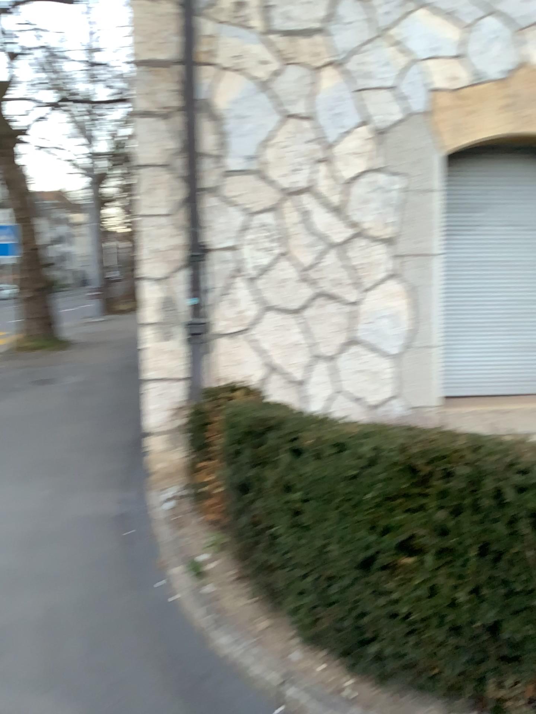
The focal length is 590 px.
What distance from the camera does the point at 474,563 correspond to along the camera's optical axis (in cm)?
171

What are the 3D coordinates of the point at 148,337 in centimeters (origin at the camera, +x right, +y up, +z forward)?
(-80, 8, 398)

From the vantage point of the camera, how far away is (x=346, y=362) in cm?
425

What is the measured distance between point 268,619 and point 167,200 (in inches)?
105

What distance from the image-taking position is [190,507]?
3.15 m

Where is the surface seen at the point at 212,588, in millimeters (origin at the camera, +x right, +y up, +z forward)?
(-253, -1107, 2725)

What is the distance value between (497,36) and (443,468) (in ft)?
12.0

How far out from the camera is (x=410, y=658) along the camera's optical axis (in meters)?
1.86

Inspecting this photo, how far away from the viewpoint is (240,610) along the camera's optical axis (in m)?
2.51

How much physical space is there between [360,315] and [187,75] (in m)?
2.01

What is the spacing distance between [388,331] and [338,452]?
91.1 inches

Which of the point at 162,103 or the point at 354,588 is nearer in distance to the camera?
the point at 354,588

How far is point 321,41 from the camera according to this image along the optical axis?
13.2 feet

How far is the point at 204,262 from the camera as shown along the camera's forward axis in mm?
4047

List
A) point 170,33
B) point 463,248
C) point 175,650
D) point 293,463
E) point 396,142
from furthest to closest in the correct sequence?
point 463,248
point 396,142
point 170,33
point 175,650
point 293,463

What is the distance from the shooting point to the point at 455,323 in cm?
476

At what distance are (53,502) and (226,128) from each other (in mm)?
2864

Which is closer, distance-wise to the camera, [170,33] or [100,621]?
[100,621]

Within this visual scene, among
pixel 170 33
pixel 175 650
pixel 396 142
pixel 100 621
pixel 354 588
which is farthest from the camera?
pixel 396 142

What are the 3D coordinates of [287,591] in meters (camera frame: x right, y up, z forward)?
(0.08, -0.89, 2.15)

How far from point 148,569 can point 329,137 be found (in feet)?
9.92

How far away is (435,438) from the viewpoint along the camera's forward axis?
2.03m
